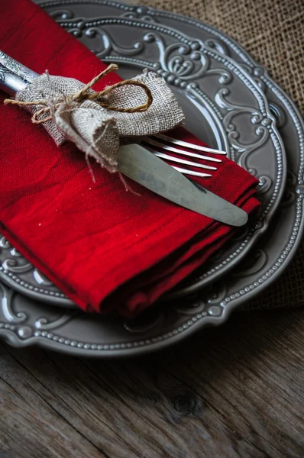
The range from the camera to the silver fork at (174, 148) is 0.592 meters.
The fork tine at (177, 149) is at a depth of 0.590 meters.
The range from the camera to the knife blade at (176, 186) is 0.568 meters.
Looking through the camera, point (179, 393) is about 0.581 meters away.
